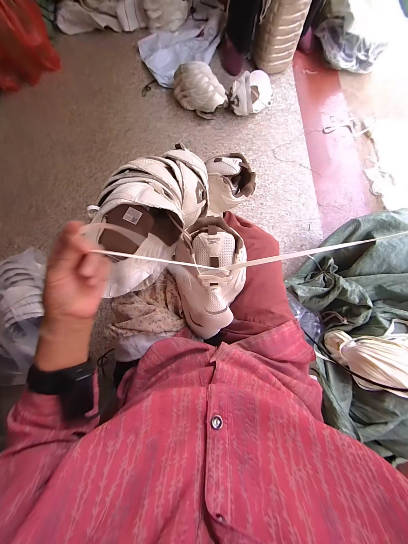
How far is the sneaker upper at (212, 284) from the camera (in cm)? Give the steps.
Endpoints: (218, 216), (198, 337)
Physical size ≈ 24.2 cm
Apparent size = √((218 - 198)² + (337 - 216)²) = 123 px
Focal length ≈ 190 px
Depth = focal length · physical size / apparent size = 190 · 24.2 / 123 = 37.4 cm
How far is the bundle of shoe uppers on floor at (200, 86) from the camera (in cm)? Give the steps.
Endpoints: (180, 65), (213, 112)
Physical size ≈ 27.3 cm
Apparent size = √((213 - 180)² + (112 - 65)²) = 57 px
Depth = focal length · physical size / apparent size = 190 · 27.3 / 57 = 91.0 cm
